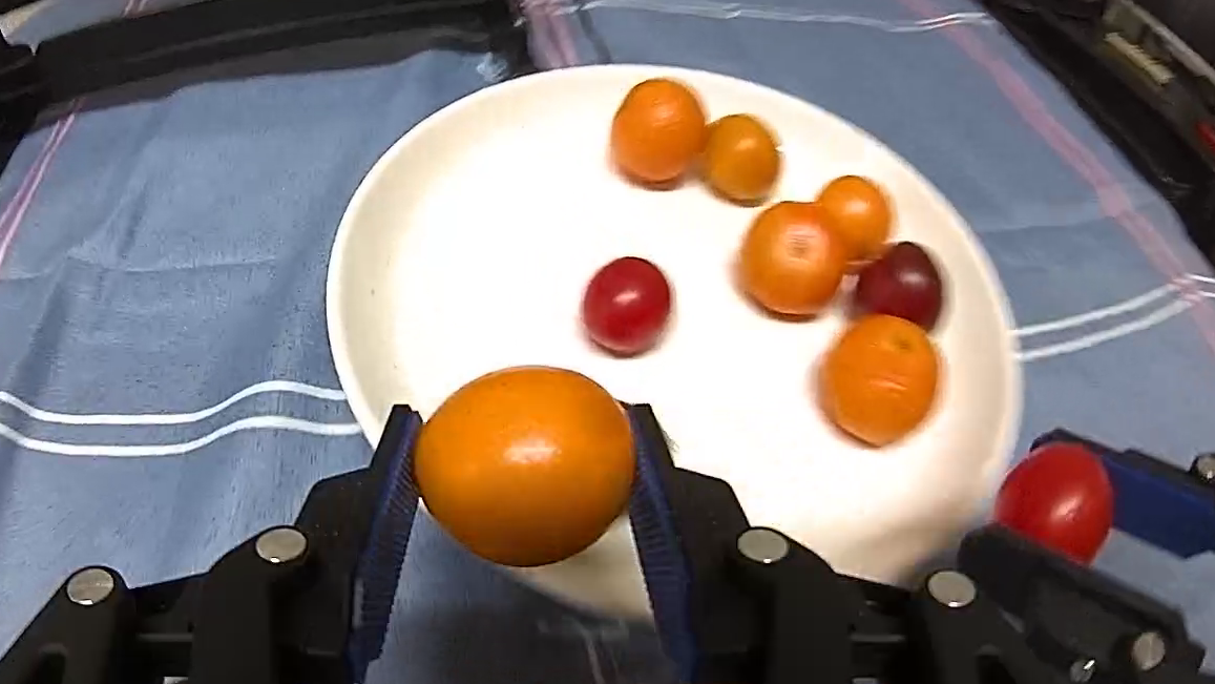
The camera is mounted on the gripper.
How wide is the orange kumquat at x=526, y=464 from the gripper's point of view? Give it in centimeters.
Around 3.4 cm, I'd say.
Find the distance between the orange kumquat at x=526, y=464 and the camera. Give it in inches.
The camera is 3.7 in from the orange kumquat at x=526, y=464.
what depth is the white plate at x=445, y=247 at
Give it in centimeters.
The white plate at x=445, y=247 sits about 24.9 cm away.
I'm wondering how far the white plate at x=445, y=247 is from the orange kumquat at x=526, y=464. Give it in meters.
About 0.163 m apart.
